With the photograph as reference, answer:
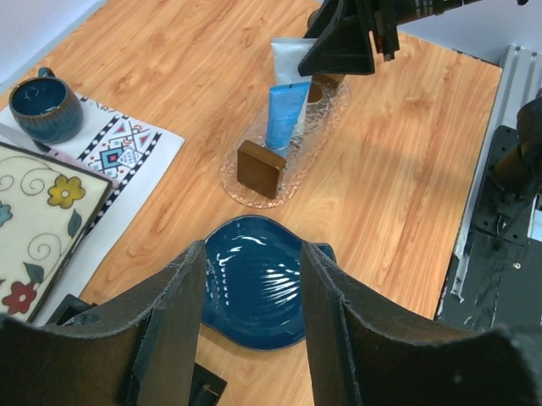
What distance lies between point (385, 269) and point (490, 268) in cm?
13.8

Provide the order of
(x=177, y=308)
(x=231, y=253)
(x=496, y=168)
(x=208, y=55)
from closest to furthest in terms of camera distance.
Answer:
(x=177, y=308)
(x=231, y=253)
(x=496, y=168)
(x=208, y=55)

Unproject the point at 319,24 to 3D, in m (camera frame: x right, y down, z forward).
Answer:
(0.051, -0.189, 0.390)

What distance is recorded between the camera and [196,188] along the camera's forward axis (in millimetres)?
506

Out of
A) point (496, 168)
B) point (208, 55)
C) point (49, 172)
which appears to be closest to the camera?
point (49, 172)

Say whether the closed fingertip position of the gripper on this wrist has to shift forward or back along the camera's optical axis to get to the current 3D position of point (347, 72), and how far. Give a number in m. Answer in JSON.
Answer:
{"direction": "forward", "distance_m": 0.232}

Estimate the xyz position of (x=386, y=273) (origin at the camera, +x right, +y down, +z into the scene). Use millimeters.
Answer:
(147, 90, 473)

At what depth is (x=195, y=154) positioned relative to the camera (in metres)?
0.531

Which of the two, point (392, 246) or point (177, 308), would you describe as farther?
point (392, 246)

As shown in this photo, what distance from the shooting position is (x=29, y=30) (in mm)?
587

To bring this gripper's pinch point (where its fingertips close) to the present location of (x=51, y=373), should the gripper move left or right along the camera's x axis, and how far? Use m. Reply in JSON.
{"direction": "left", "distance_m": 0.017}

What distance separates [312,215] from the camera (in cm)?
50.3

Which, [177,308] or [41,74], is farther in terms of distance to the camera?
[41,74]

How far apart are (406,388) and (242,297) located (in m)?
0.384

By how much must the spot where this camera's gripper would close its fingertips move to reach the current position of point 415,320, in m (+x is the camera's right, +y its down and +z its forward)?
(0.038, 0.006, -0.072)

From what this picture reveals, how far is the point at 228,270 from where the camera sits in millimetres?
436

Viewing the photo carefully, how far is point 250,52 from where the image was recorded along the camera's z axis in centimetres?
63.5

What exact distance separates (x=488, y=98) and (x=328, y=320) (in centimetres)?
67.5

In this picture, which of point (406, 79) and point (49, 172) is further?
point (406, 79)

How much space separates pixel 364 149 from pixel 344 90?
11.6 centimetres

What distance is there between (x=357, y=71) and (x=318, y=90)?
187 mm

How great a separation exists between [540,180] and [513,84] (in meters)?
0.258

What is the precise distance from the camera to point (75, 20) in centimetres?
64.7

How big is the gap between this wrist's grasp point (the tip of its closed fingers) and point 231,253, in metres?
0.300

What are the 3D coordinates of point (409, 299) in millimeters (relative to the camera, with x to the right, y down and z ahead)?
(171, 120, 459)

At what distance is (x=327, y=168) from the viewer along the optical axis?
53.9 cm

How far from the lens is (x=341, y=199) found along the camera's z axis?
51.8cm
